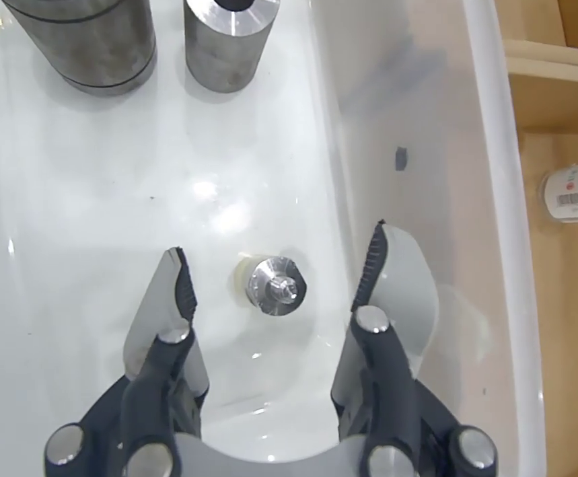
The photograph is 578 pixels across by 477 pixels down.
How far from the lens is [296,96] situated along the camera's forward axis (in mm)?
187

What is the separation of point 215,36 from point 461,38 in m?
0.090

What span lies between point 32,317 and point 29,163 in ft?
0.246

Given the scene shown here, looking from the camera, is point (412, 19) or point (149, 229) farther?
point (149, 229)

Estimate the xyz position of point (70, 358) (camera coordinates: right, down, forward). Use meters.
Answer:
(-0.110, 0.060, 0.155)

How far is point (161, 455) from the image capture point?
0.056 m

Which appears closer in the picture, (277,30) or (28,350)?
(28,350)

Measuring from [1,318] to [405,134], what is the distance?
20.4 cm

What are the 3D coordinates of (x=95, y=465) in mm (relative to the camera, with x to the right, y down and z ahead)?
(-41, 48, 63)

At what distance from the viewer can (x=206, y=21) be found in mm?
123

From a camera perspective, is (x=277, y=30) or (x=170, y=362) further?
(x=277, y=30)

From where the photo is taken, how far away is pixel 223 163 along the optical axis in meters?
0.175

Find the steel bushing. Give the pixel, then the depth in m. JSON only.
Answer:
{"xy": [230, 6], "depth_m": 0.136}

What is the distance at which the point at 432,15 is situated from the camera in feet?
0.367

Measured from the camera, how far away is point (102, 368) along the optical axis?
15.9 cm

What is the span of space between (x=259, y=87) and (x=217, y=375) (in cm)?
16.2

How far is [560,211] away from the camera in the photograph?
22.2 cm

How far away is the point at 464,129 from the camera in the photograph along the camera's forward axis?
4.26 inches

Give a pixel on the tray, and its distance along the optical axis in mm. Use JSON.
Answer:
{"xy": [485, 73], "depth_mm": 100}
